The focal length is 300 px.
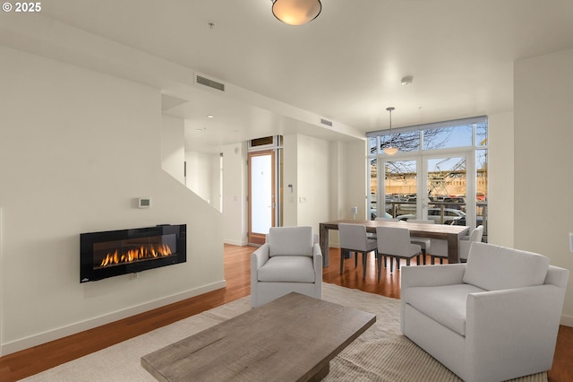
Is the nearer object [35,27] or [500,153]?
[35,27]

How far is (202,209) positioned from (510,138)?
17.2 feet

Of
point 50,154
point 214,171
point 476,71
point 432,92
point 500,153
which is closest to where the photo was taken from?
point 50,154

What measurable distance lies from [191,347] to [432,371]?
1718mm

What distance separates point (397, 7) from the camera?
235cm

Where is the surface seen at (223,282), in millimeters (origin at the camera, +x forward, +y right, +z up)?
(4156, -884, -1273)

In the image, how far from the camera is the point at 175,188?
11.9ft

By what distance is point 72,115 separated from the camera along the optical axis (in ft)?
9.32

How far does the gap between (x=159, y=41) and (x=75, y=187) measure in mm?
1617

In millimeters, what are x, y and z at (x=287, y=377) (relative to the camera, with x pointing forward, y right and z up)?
(1442, 7, -903)

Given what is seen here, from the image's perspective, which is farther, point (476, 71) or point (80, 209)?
point (476, 71)

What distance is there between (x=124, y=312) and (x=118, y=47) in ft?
8.77

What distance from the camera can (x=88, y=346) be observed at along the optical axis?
258 cm

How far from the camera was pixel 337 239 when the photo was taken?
23.0 feet

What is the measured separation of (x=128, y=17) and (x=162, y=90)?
3.61 ft

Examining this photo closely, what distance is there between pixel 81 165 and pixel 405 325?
133 inches

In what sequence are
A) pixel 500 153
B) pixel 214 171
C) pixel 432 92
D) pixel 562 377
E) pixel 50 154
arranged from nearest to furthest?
pixel 562 377 < pixel 50 154 < pixel 432 92 < pixel 500 153 < pixel 214 171

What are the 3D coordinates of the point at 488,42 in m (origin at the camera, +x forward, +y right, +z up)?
(2.88, 1.96, 1.44)

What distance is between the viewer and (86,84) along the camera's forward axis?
9.59ft

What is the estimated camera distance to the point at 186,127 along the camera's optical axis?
215 inches

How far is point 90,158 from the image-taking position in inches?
116

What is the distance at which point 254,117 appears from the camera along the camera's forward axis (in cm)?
482

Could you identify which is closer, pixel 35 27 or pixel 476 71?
pixel 35 27
